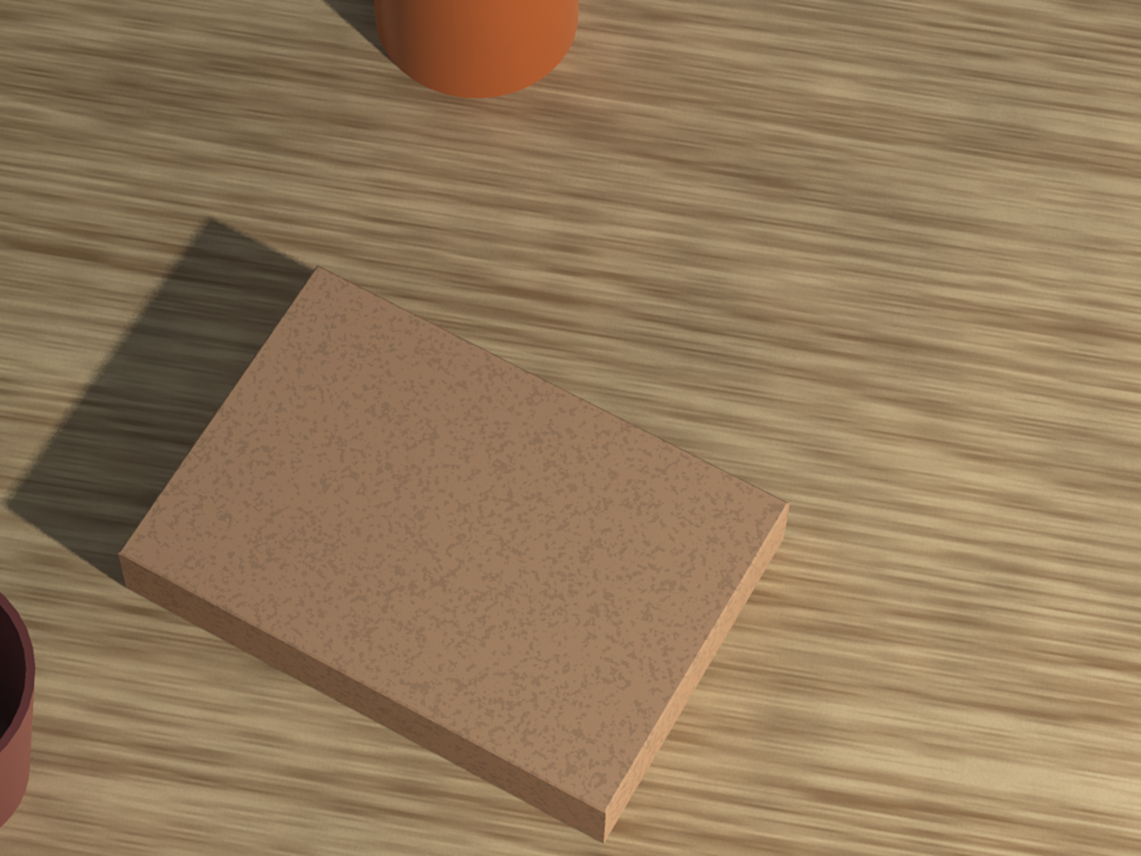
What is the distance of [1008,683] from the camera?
1168mm

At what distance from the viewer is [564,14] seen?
125.8 centimetres

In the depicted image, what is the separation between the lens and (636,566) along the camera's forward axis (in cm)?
115.2

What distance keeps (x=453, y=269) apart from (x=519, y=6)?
101mm

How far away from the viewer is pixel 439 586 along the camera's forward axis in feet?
3.766

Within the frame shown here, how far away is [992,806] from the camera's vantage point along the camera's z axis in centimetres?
114.7

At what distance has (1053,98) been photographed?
1280 millimetres

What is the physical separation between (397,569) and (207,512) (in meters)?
0.070

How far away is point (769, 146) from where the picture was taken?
1.268 m

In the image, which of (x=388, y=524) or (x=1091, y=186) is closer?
(x=388, y=524)

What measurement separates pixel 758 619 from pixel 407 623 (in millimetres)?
128

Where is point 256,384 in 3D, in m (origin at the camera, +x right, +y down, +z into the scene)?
(-0.112, -0.015, 1.183)

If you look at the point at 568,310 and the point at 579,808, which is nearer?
the point at 579,808

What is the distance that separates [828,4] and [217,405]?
11.47 inches

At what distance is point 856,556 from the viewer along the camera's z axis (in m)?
1.189

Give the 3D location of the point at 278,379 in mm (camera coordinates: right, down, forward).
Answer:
(-104, -17, 1184)
